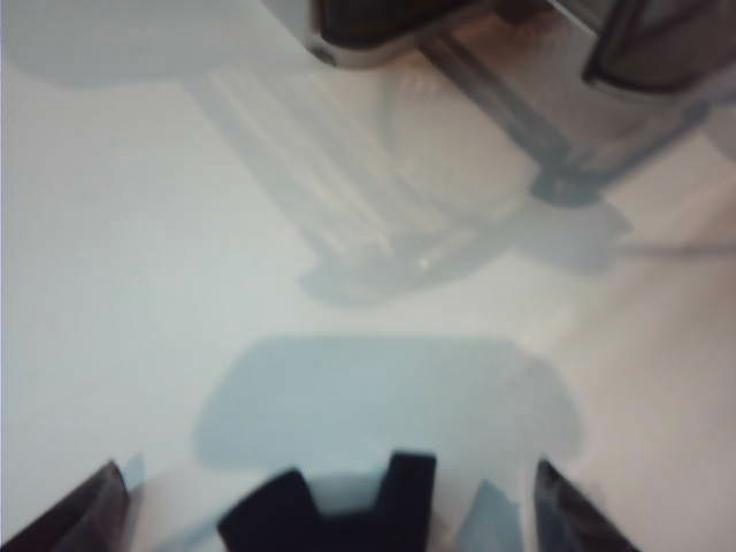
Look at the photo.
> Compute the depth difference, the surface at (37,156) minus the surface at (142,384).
2.9 centimeters
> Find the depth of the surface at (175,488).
10.9 centimeters
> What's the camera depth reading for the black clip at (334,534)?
9.7 centimeters
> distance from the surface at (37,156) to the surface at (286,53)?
8.2 centimeters
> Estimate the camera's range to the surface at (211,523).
10.7 centimeters
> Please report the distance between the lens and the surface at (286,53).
17.6 centimeters
